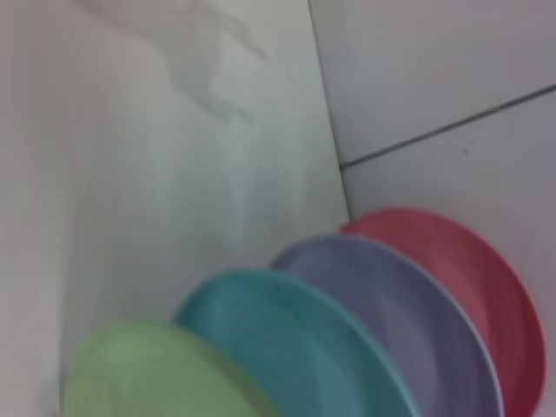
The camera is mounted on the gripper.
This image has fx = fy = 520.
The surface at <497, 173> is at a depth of 434 millimeters.
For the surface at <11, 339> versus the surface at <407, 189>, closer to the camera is the surface at <11, 339>.
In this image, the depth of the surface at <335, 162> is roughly 552 millimeters.
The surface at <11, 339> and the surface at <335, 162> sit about 346 millimeters from each other.
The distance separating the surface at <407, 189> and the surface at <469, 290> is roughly 119 millimeters.
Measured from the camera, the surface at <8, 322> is 310 millimeters away.
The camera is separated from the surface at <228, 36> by 485 millimeters.
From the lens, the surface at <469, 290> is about 418 millimeters away.
